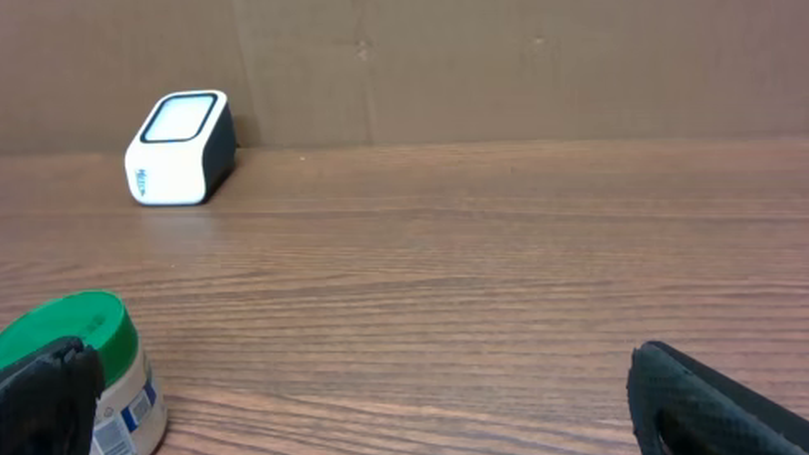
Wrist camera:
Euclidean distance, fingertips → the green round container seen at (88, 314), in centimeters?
23.9 cm
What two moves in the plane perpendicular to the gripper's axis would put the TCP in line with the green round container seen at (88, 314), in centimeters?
left by 15.0 cm; down by 11.2 cm
